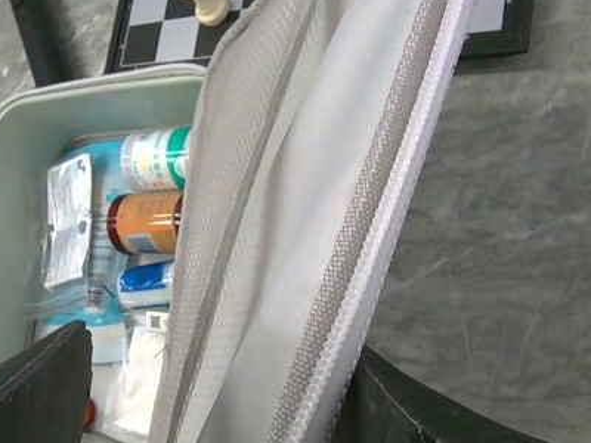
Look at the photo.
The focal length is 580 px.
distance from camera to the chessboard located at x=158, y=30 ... 46.1 cm
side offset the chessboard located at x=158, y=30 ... left by 5.0 cm
